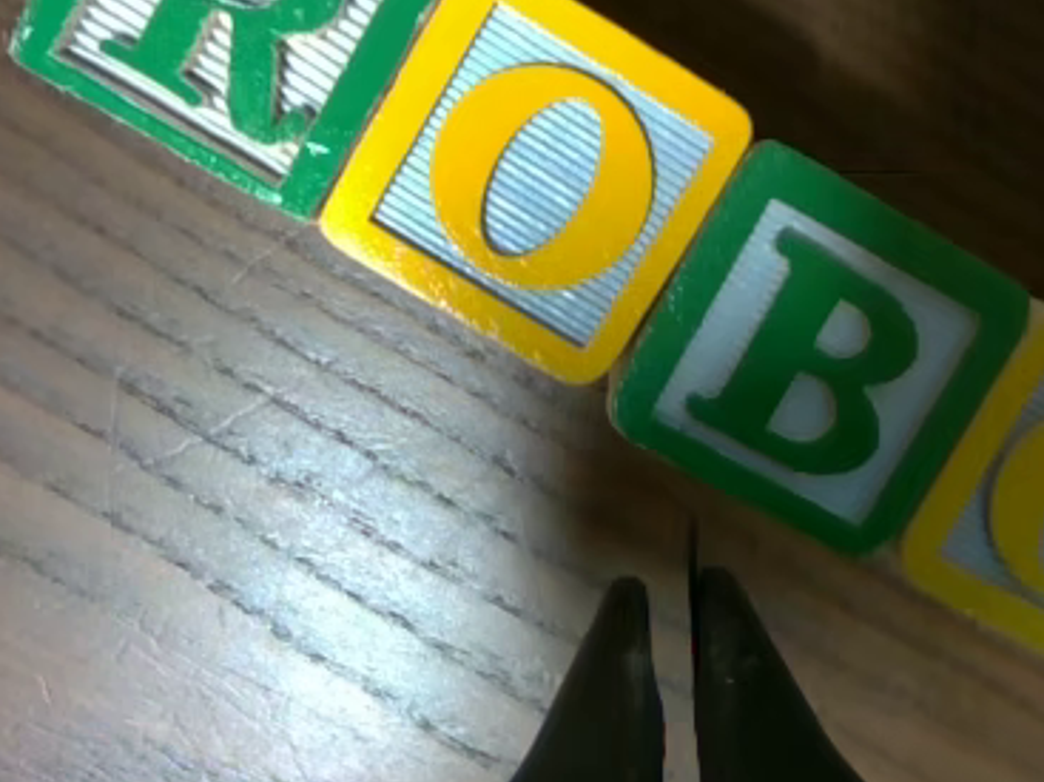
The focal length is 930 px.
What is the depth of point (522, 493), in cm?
11.7
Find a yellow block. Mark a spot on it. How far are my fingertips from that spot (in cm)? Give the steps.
Where the fingertips would meet: at (646, 659), depth: about 9.5 cm
Yellow block: at (516, 49), depth: about 8.1 cm
Forward = object depth - fingertip depth = 8.1 - 9.5 = -1.4 cm
Right of the fingertips: about -1.1 cm
Down from the fingertips: about -5.9 cm
Total distance = sqrt(forward^2 + right^2 + down^2) = sqrt((-1.4)^2 + (-1.1)^2 + (-5.9)^2) = 6.2 cm
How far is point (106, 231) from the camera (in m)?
0.111
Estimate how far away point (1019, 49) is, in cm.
11.0
